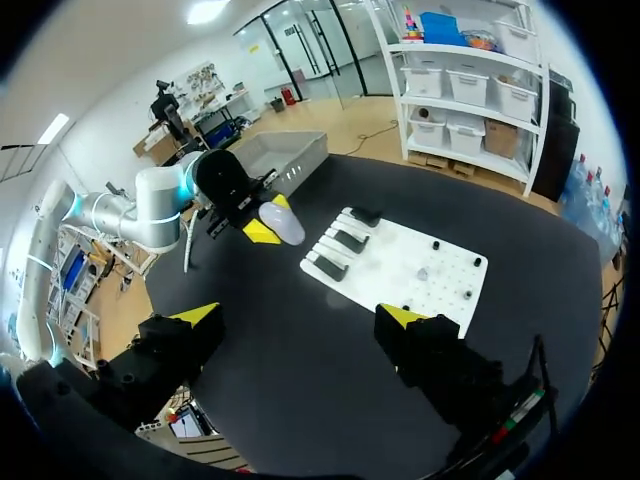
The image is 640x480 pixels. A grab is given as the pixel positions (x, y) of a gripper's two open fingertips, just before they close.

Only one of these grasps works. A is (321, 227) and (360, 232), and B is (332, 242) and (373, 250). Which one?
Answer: B

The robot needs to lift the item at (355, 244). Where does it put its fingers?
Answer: [[346, 254], [358, 236]]

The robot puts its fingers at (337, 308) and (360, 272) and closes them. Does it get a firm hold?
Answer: No

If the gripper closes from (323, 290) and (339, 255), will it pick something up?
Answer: Yes

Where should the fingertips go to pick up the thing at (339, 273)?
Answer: [[326, 284], [339, 262]]

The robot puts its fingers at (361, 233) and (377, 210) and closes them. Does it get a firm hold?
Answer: Yes

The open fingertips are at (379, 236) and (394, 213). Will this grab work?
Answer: No

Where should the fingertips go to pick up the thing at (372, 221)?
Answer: [[364, 206], [367, 236]]

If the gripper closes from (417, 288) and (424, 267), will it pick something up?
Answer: Yes

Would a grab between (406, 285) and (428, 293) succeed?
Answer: No

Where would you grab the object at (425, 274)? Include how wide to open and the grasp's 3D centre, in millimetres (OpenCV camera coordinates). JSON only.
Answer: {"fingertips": [[420, 291], [422, 265]], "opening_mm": 43, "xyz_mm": [170, 67, 277]}

